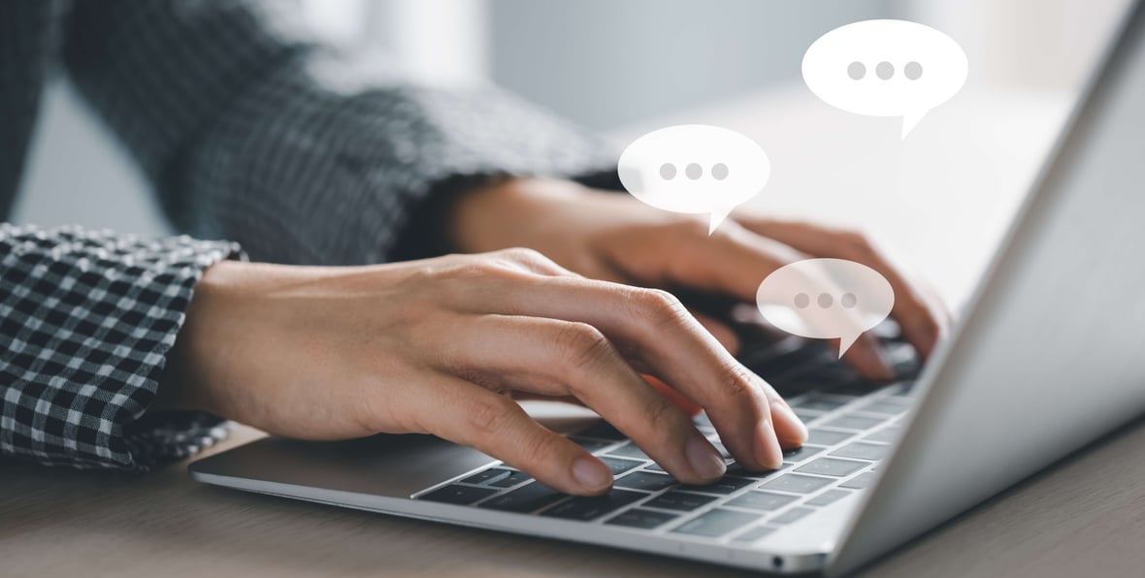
Estimate the distance from the camera to the laptop keyboard.
0.486 metres
